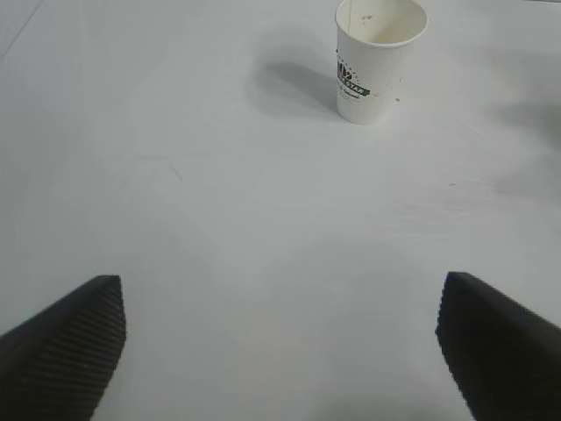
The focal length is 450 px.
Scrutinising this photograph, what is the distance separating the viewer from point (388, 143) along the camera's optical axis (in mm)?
473

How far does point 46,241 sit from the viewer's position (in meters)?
0.400

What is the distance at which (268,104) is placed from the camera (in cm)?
50.4

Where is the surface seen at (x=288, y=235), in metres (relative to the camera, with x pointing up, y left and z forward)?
(-0.033, -0.002, 0.406)

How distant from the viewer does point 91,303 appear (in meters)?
0.103

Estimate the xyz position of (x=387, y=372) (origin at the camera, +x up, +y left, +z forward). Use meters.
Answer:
(-0.129, -0.075, 0.337)

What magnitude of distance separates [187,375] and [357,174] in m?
0.238

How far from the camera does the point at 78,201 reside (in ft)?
1.397

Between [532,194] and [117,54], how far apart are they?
483mm

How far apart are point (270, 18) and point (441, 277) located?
402 millimetres

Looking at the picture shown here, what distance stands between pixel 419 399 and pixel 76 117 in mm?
427

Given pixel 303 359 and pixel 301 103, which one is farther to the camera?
pixel 301 103

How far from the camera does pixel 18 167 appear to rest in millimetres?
448

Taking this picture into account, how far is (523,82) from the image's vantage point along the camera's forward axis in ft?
1.739

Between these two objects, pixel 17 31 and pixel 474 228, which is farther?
pixel 17 31

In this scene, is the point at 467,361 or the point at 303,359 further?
the point at 303,359

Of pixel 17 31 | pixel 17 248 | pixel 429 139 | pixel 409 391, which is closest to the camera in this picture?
pixel 409 391

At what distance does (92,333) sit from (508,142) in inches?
18.49

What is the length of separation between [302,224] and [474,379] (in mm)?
308

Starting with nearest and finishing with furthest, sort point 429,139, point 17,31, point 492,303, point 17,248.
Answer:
point 492,303 < point 17,248 < point 429,139 < point 17,31

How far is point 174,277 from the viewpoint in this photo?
38.1 cm

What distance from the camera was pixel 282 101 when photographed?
0.508m

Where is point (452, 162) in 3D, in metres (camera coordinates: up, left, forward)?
(0.036, -0.167, 0.457)
